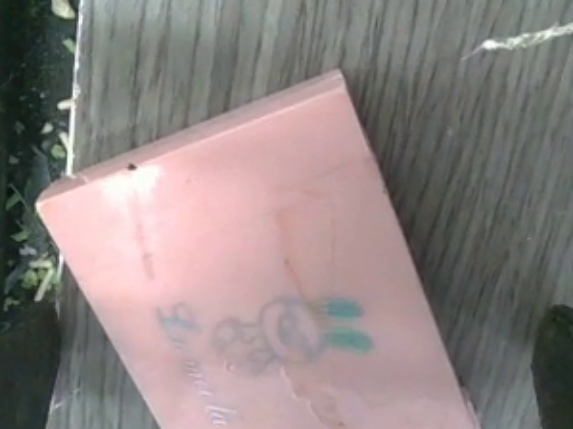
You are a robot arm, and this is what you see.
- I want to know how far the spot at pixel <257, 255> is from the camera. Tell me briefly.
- The z-distance from the camera to the spot at pixel <257, 255> is 5.2 inches.
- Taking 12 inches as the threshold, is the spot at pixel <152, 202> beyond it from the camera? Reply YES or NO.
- NO
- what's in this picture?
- a flat pink object with a faded cartoon drawing and some lettering on it, lying on a grey wood-grain surface.
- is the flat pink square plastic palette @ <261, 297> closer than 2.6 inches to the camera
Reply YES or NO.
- NO
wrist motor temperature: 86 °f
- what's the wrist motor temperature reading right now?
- the wrist motor is reading 86 °f.
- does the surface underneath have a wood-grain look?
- yes, it does
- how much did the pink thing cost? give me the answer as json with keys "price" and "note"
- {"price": null, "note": "can't tell the price from the photo"}
